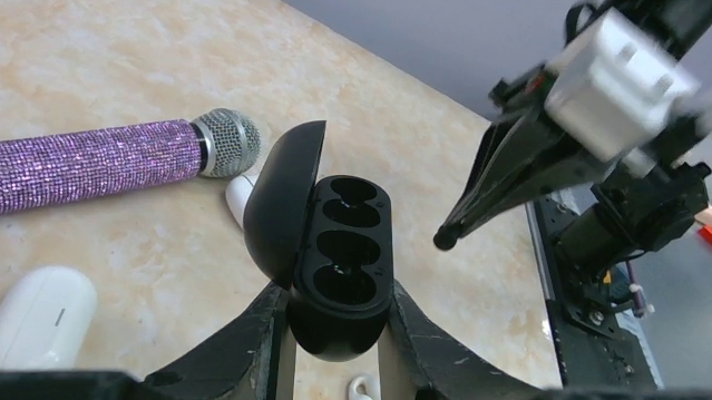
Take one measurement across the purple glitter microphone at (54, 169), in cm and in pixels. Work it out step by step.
Actual size ≈ 3.8 cm
Endpoints: (49, 136), (60, 203)
Apparent size = √((60 − 49)² + (203 − 136)²) = 68 px
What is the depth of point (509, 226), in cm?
52.9
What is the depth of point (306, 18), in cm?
64.4
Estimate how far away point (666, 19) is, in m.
0.259
